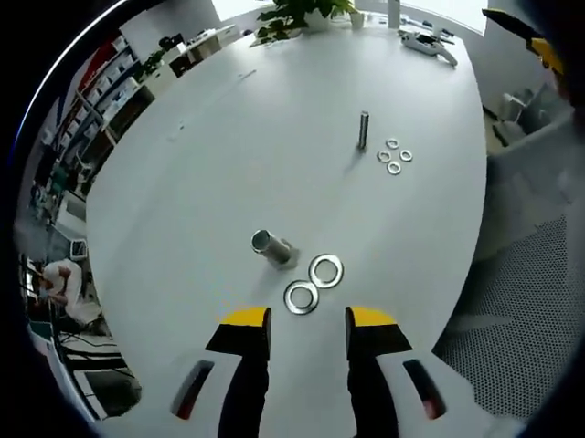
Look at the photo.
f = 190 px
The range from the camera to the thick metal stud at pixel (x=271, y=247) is 5.8 in.
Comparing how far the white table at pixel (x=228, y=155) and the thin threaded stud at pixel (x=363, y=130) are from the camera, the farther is the white table.
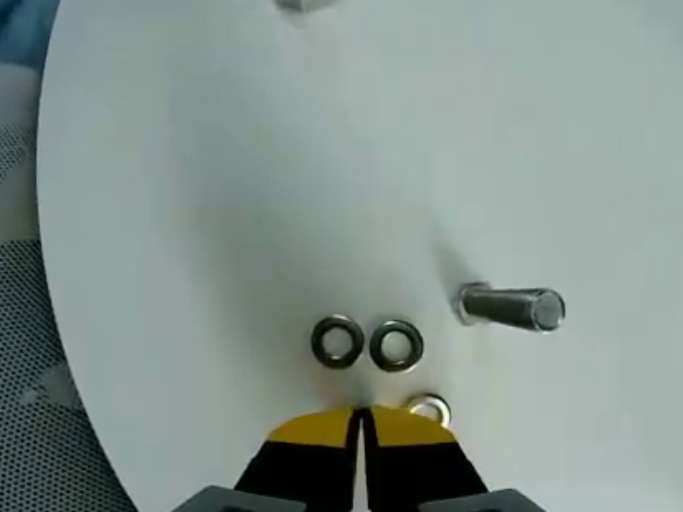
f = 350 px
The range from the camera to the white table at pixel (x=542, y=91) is 4.9 in.
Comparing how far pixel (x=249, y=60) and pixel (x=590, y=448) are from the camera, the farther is pixel (x=249, y=60).
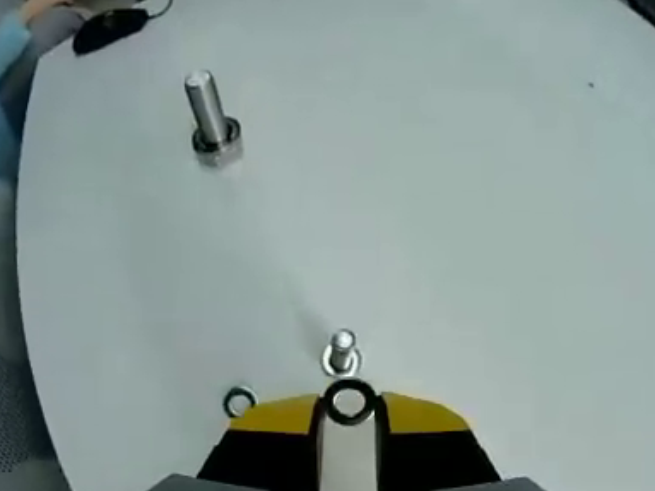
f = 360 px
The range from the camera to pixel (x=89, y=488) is 5.6 in.
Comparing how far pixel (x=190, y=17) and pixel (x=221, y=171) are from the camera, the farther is pixel (x=190, y=17).
